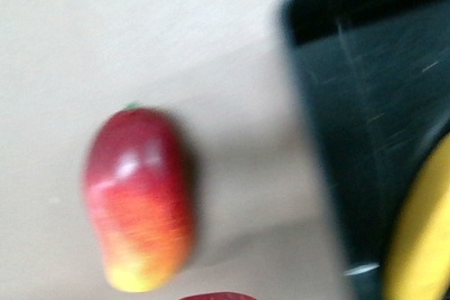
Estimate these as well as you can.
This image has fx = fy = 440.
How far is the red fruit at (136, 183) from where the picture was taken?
Approximately 24.8 centimeters
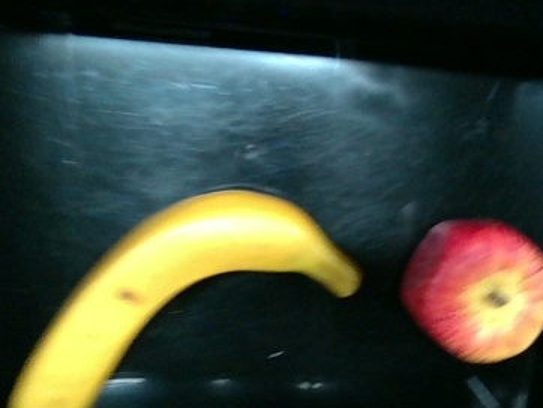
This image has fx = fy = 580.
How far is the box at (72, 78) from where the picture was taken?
Approximately 27.8 centimeters
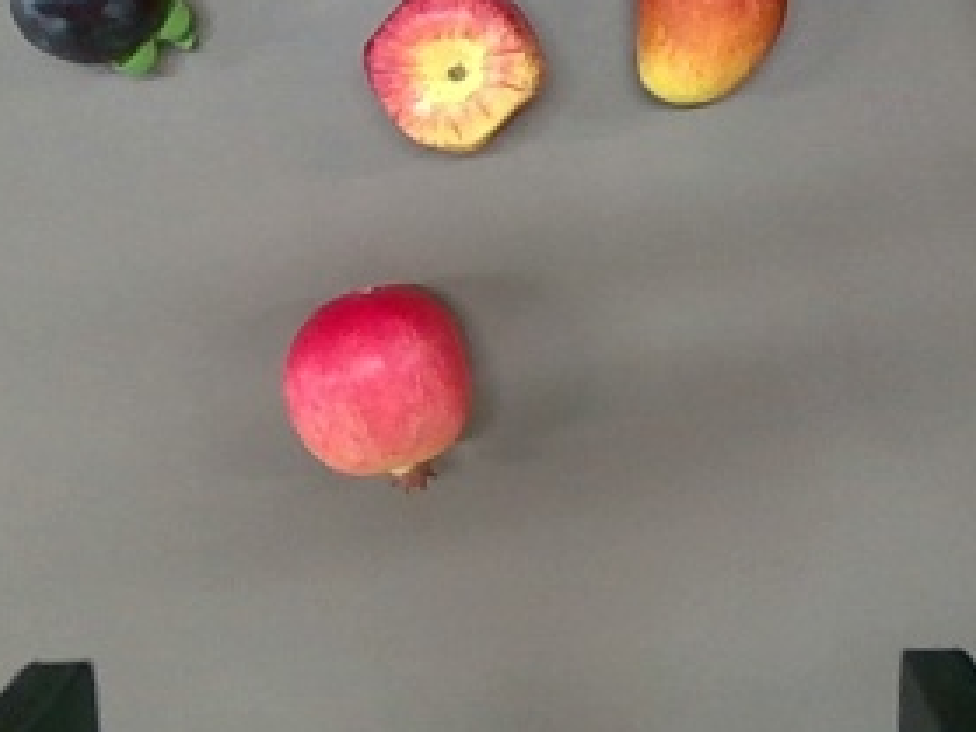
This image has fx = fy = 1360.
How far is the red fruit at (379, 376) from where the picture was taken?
Approximately 54.3 centimeters
